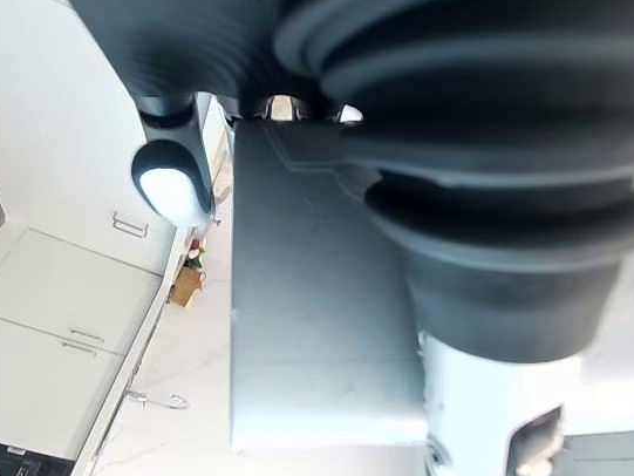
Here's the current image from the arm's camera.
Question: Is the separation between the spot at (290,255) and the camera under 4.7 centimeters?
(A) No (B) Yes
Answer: (A)

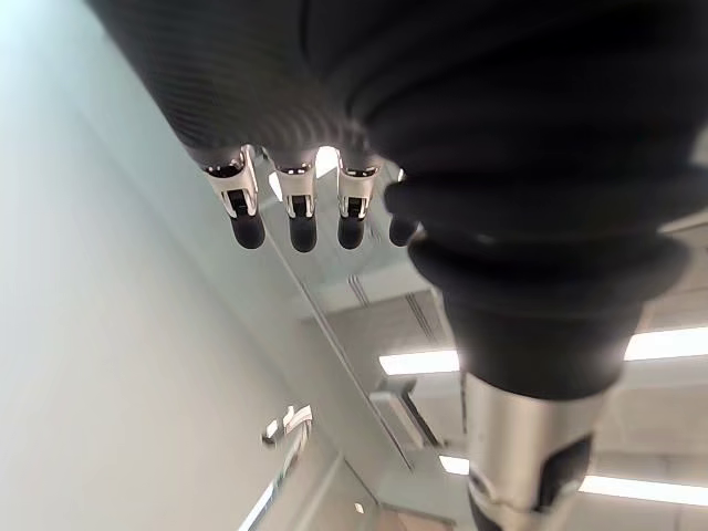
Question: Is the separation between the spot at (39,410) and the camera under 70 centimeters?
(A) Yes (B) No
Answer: (B)

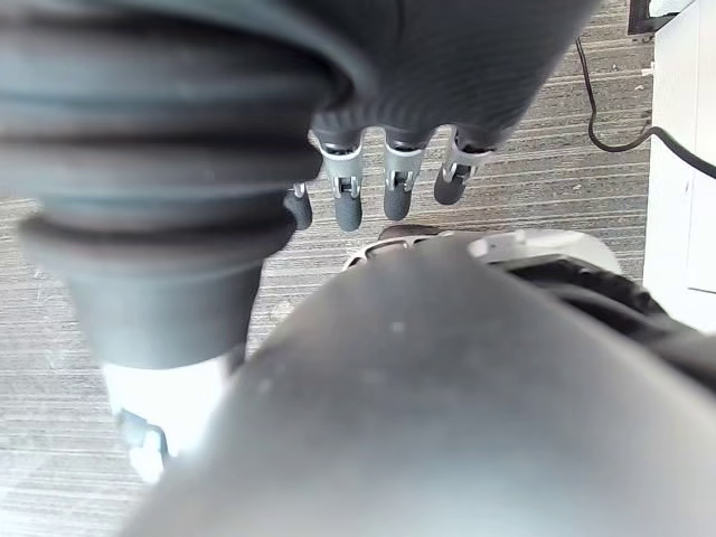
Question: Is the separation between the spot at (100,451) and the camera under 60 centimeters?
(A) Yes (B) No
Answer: (B)

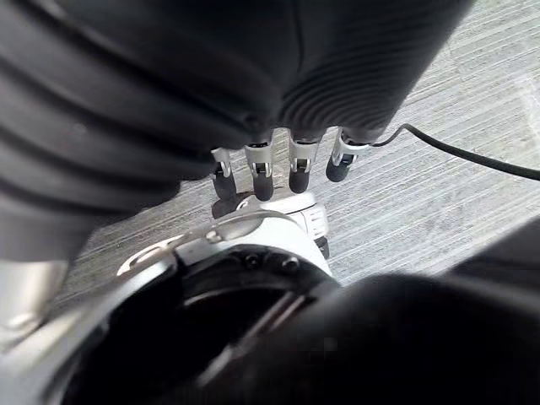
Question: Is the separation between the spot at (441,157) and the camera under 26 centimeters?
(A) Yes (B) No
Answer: (B)

